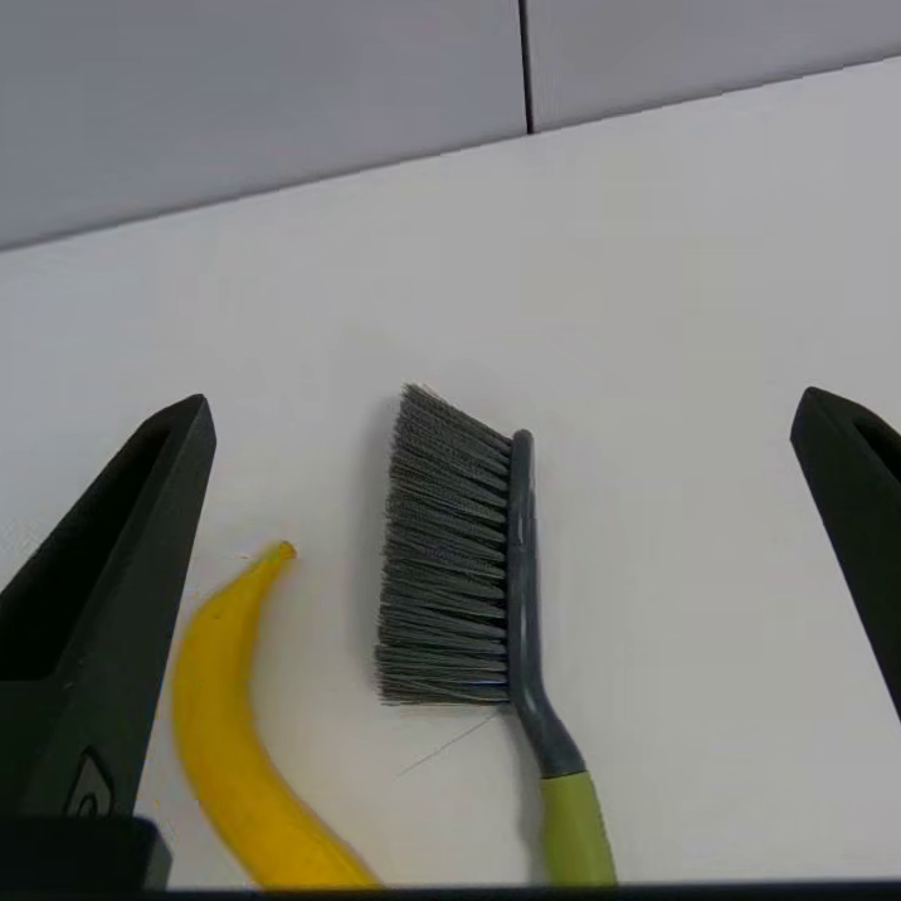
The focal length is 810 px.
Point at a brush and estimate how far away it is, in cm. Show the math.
Pixel: (459, 603)
Endpoints: (375, 660), (537, 629)
Size in pixels = √((537 − 375)² + (660 − 629)²) = 165 px
Actual size ≈ 7.6 cm
Distance from the camera = focal length × actual size / size in pixels = 810 × 7.6 / 165 = 37.3 cm
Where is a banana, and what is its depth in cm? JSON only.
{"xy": [292, 855], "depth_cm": 34.3}
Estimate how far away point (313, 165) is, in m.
0.52
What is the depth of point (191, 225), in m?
0.54
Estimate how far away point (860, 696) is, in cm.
36.0
